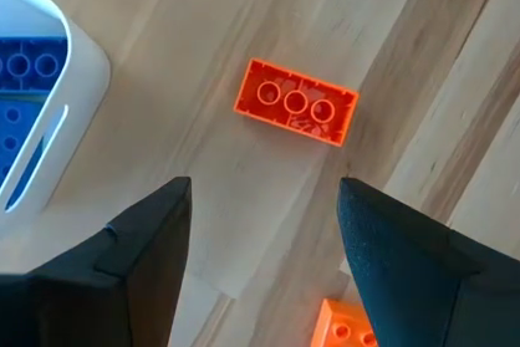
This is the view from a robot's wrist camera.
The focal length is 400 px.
Input: distance camera the orange block at 285,98
A. 51.4 cm B. 34.2 cm C. 22.8 cm
Output: C
Input: Please work out how wide the orange block at 285,98 is.
A. 9.2 cm B. 1.8 cm C. 5.4 cm D. 3.1 cm
Output: D
Input: The orange block at 285,98 — how long is it?
A. 6.4 cm B. 3.9 cm
Output: A
